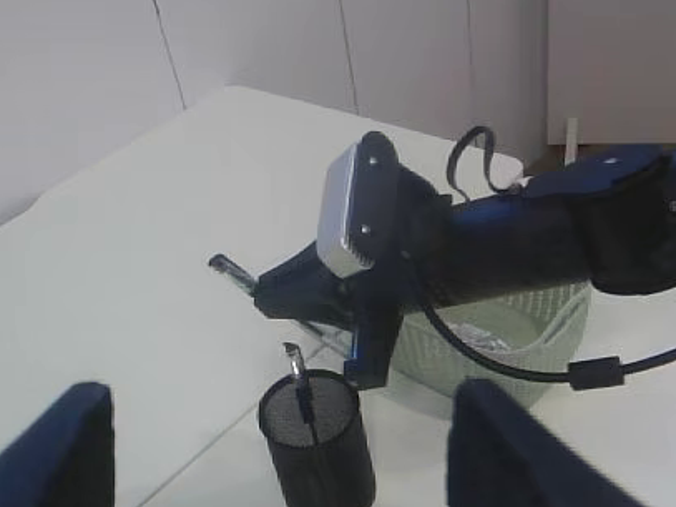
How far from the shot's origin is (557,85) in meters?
2.180

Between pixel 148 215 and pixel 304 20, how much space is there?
22.63 inches

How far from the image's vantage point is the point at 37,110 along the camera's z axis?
115.5 centimetres

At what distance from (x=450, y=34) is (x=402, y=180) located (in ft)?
4.759

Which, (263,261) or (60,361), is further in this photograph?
(263,261)

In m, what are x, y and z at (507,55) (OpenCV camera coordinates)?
(0.416, -0.490, 2.056)

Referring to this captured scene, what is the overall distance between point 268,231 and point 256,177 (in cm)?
14.3

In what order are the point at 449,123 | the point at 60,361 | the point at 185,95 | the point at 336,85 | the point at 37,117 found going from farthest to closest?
the point at 449,123
the point at 336,85
the point at 185,95
the point at 37,117
the point at 60,361

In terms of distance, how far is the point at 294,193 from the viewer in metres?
1.097

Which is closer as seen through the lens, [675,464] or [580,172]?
[580,172]

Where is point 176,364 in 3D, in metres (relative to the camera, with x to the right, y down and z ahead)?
(-0.171, 0.118, 0.859)

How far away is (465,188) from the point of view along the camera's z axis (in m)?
1.054

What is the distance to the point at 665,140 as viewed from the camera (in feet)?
7.117

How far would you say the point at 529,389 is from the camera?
0.722 meters

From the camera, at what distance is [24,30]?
1097 mm

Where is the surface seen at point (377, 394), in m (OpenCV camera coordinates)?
(0.037, 0.133, 0.786)

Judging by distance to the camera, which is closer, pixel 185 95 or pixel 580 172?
pixel 580 172

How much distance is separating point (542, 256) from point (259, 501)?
0.367 meters

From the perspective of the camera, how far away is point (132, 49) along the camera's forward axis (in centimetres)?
123.7

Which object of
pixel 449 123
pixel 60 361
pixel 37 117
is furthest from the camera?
pixel 449 123

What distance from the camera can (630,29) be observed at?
2.001 metres

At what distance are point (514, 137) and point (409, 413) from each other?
1.594 meters

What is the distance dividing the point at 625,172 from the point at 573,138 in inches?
74.64
